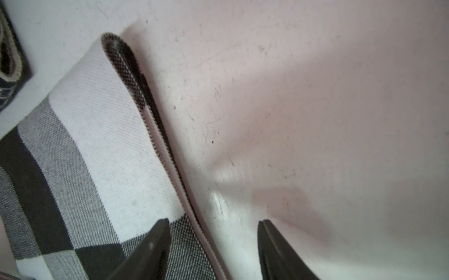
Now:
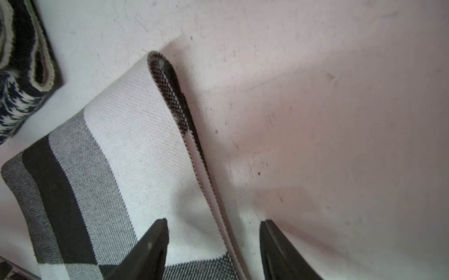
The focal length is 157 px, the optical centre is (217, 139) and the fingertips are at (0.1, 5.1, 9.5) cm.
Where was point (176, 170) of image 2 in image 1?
[136, 143]
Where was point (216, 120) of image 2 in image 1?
[173, 96]
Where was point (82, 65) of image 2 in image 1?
[49, 55]
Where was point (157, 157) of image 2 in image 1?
[119, 133]
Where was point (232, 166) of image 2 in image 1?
[189, 138]
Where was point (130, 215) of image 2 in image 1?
[99, 194]
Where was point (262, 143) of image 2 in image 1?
[212, 114]
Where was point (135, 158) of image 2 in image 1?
[99, 136]
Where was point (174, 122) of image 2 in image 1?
[130, 97]
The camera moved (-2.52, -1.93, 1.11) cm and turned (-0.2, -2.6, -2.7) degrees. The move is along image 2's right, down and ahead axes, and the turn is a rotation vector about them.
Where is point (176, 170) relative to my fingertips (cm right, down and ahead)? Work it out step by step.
Same point in image 1: (136, 143)
Lens distortion: small
Corrected for the turn = (136, 143) rotated by (0.2, 2.6, 2.7) degrees = (145, 139)
Parallax in x = 145 − 176 = -31 px
Pixels from centre = 145 − 217 = -72 px
Depth = (focal length × move right − pixels from centre × move ahead) ÷ parallax = (157 × (-2.52) − (-72) × 1.11) ÷ (-31) = (-395.64 − (-79.92)) ÷ (-31) = -315.72 ÷ (-31) = 10.2 cm
Right of the camera = (x − centre x) × depth ÷ focal length = (176 − 217) × 10.2 ÷ 157 = -2.7 cm
Down from the camera = (y − centre y) × depth ÷ focal length = (170 − 139) × 10.2 ÷ 157 = 2.0 cm
Offset = (right, down, depth) − fingertips = (-2.7, 2.0, 10.2) − (0.1, 5.1, 9.5) = (-2.8, -3.1, 0.7) cm
Between the fingers? no
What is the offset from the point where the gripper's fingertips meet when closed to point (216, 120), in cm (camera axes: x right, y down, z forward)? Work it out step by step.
Same point in image 1: (173, 96)
Lens distortion: small
Corrected for the turn = (173, 96) rotated by (0.2, 2.6, 2.7) degrees = (183, 94)
Parallax in x = 183 − 216 = -33 px
Pixels from centre = 183 − 217 = -34 px
Depth = (focal length × move right − pixels from centre × move ahead) ÷ parallax = (157 × (-2.52) − (-34) × 1.11) ÷ (-33) = (-395.64 − (-37.74)) ÷ (-33) = -357.9 ÷ (-33) = 10.8 cm
Right of the camera = (x − centre x) × depth ÷ focal length = (216 − 217) × 10.8 ÷ 157 = -0.1 cm
Down from the camera = (y − centre y) × depth ÷ focal length = (120 − 139) × 10.8 ÷ 157 = -1.3 cm
Offset = (right, down, depth) − fingertips = (-0.1, -1.3, 10.8) − (0.1, 5.1, 9.5) = (-0.2, -6.4, 1.3) cm
Between the fingers? no
